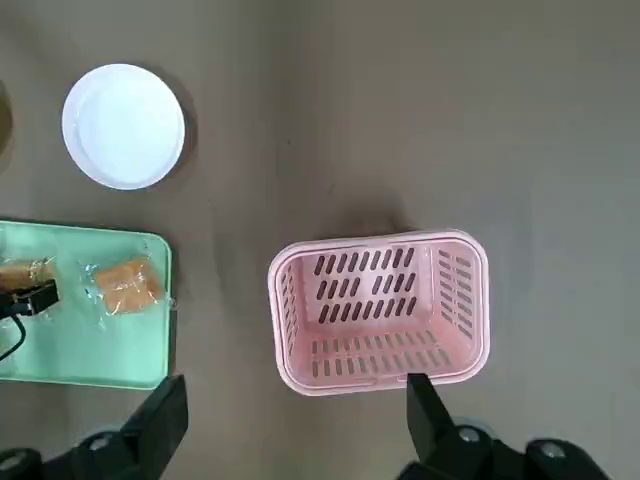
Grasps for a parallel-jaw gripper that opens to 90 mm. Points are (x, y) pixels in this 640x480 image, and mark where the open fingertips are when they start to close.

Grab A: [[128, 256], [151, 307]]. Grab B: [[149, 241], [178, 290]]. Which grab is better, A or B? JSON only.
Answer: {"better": "A", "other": "misses"}

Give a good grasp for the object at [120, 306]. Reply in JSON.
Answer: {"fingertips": [[119, 260], [144, 310]]}

